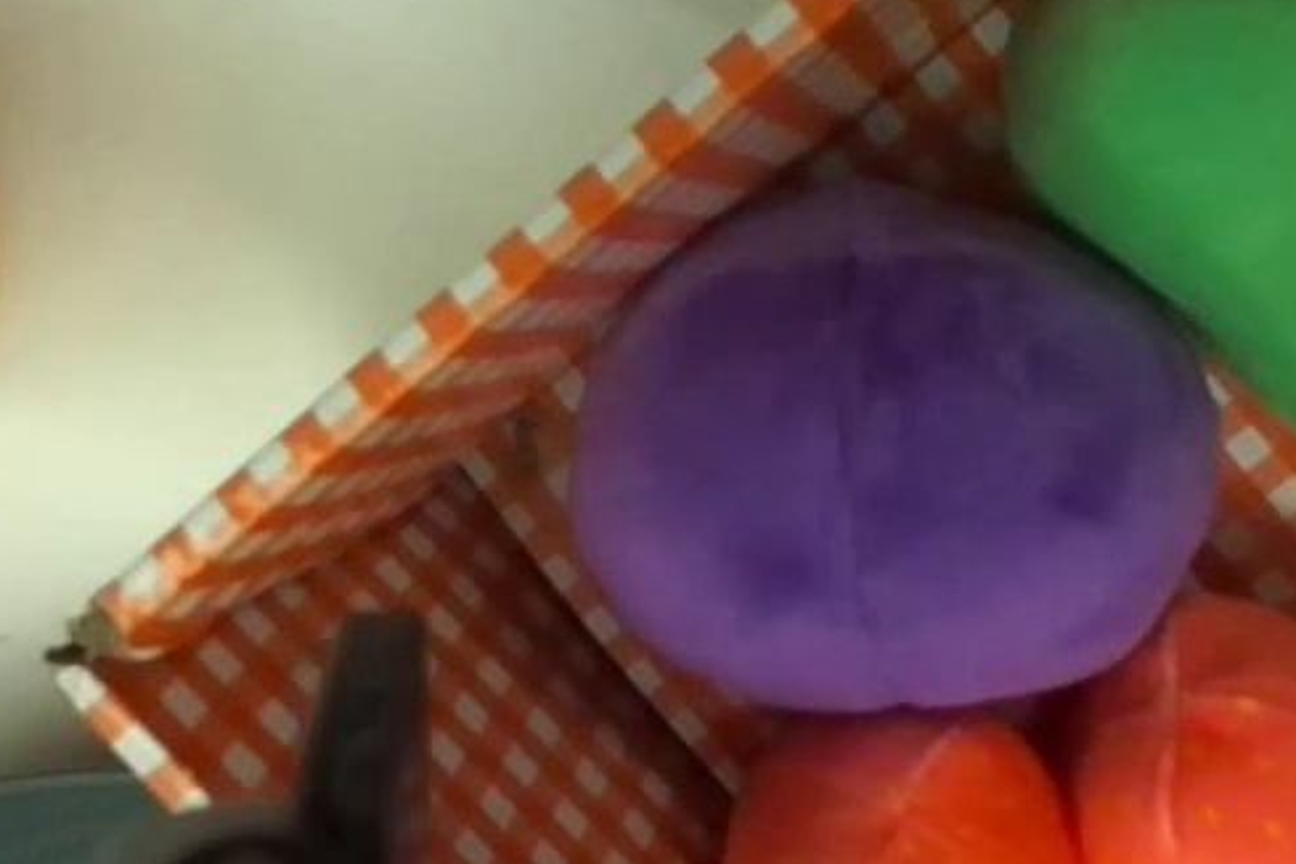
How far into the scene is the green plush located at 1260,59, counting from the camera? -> About 22.8 cm from the camera.
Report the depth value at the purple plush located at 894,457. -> Its depth is about 24.4 cm.
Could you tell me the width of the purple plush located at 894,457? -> Approximately 8.2 cm.
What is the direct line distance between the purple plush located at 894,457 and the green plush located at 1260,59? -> ~6.4 cm
